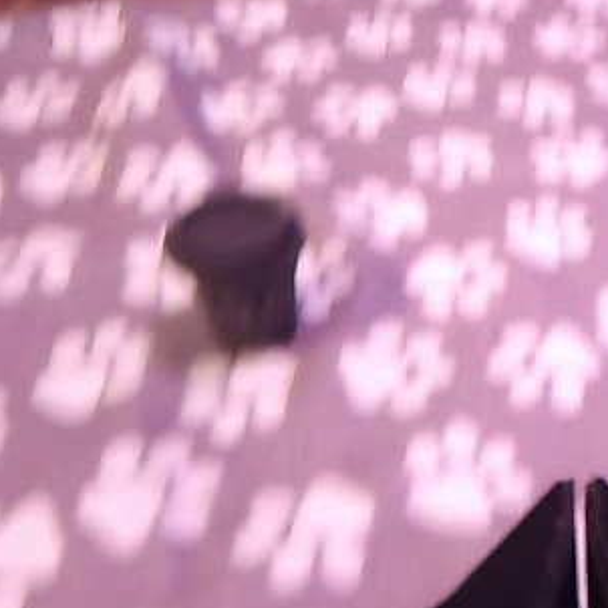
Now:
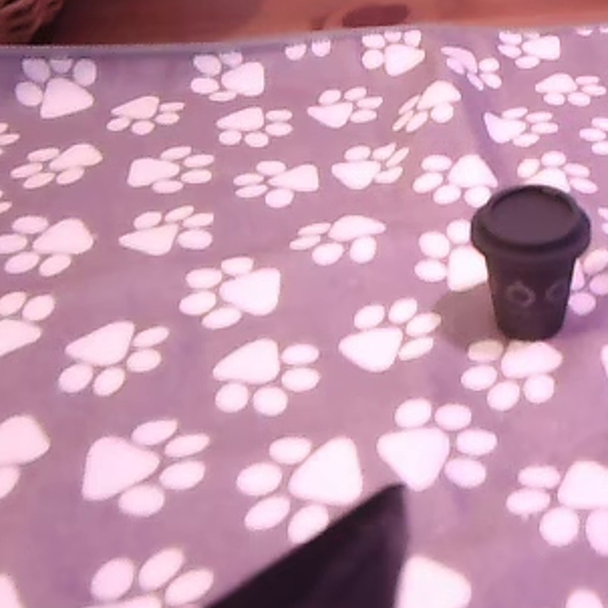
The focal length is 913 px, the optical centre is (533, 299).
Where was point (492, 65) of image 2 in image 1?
[208, 33]
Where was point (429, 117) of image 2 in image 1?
[133, 103]
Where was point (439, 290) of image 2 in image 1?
[151, 310]
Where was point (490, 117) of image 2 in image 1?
[207, 94]
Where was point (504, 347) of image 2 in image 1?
[228, 367]
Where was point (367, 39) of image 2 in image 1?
[57, 16]
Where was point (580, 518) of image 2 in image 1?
[316, 552]
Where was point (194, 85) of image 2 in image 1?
out of view
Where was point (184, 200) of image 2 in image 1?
out of view
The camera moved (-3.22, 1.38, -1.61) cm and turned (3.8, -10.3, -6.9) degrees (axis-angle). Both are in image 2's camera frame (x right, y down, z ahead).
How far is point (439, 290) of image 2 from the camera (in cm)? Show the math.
Same point in image 1: (151, 310)
Lens distortion: small
Corrected for the turn = (151, 310) rotated by (-3.8, 10.3, 6.9) degrees = (329, 334)
Disparity in x = 329 − 439 = -110 px
Pixels from centre = 329 − 533 = -204 px
Depth = (focal length × move right − pixels from centre × move ahead) / disparity = (913 × (-3.22) − (-204) × (-1.61)) / (-110) = (-2939.86 − 328.44) / (-110) = -3268.3 / (-110) = 29.7 cm
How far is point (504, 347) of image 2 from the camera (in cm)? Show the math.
Same point in image 1: (228, 367)
Lens distortion: small
Corrected for the turn = (228, 367) rotated by (-3.8, 10.3, 6.9) degrees = (391, 398)
Disparity in x = 391 − 504 = -113 px
Pixels from centre = 391 − 533 = -142 px
Depth = (focal length × move right − pixels from centre × move ahead) / disparity = (913 × (-3.22) − (-142) × (-1.61)) / (-113) = (-2939.86 − 228.62) / (-113) = -3168.48 / (-113) = 28.0 cm
